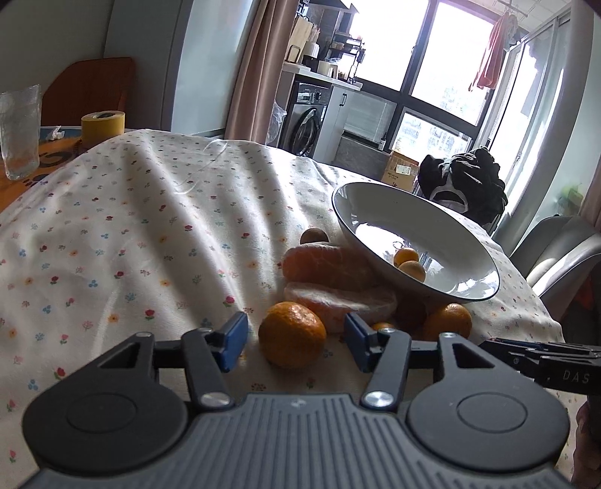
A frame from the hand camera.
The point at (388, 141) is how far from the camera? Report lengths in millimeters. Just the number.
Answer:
2528
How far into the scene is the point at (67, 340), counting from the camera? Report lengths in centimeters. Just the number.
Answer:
12
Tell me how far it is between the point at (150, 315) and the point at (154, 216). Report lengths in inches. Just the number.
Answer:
4
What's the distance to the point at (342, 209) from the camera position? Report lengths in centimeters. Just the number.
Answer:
28
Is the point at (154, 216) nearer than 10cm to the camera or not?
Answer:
No
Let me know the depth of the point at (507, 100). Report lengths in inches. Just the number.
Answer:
56
